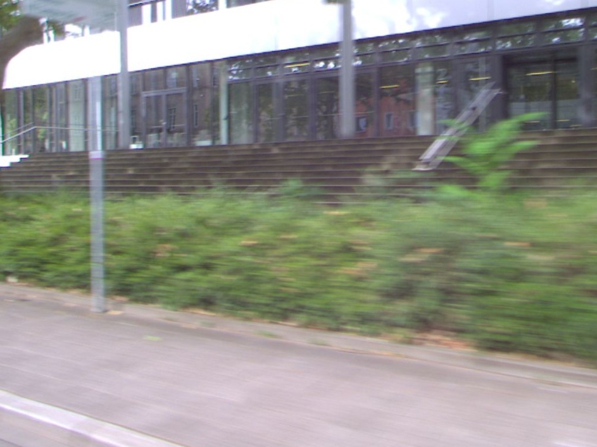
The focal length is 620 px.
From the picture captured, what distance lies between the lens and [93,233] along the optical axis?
754 cm

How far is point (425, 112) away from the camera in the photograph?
62.9 feet

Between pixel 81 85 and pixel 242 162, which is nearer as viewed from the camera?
pixel 242 162

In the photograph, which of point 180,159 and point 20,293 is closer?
point 20,293

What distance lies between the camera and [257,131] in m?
22.2

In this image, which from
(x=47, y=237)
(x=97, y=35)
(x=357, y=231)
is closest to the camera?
(x=357, y=231)

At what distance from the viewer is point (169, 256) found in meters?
6.57

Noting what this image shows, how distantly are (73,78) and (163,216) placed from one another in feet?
74.3

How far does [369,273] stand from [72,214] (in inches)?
181

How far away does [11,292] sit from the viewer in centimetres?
769

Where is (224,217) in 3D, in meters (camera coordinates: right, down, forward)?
(-0.87, -0.07, 7.57)

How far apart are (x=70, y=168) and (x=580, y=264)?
18.2 metres

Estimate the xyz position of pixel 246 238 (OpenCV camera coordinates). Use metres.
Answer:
(-0.58, 0.16, 7.17)

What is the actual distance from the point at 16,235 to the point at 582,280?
654 cm

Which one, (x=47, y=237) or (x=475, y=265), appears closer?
(x=475, y=265)

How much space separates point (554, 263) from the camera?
415 centimetres

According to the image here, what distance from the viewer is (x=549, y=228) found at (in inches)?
182

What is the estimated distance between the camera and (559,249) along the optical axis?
4233 millimetres

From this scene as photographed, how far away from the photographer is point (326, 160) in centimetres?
1430

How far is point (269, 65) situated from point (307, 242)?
20003 millimetres

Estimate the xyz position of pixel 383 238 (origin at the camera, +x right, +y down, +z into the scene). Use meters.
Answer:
(0.77, 0.13, 5.58)

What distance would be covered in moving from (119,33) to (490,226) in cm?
420

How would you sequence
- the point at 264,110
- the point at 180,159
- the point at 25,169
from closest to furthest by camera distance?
1. the point at 180,159
2. the point at 25,169
3. the point at 264,110
